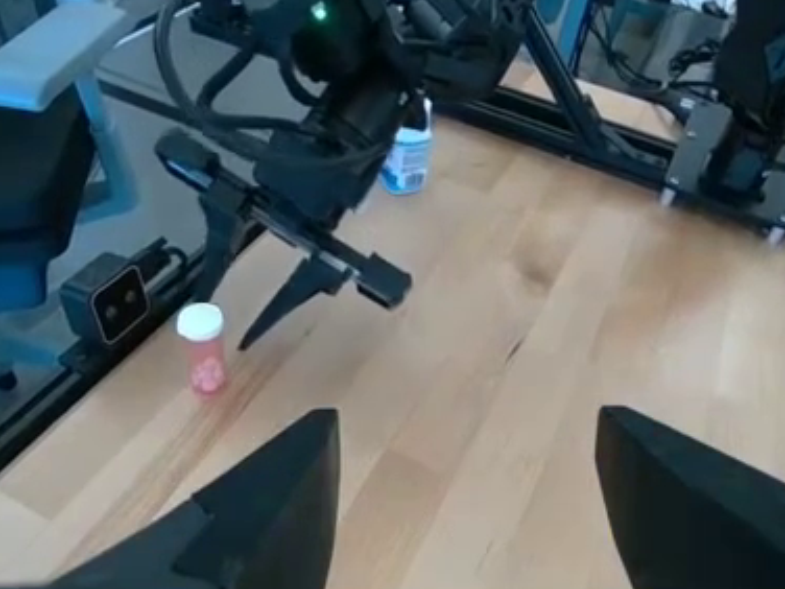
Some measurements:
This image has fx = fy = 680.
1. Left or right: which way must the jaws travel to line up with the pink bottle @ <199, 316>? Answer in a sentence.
Relative to the gripper, the pink bottle @ <199, 316> is on the left.
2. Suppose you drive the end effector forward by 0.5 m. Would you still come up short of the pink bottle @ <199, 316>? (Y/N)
N
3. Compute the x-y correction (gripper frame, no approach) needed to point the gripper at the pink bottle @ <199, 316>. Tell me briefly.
It's 0.142 m left and 0.084 m down.
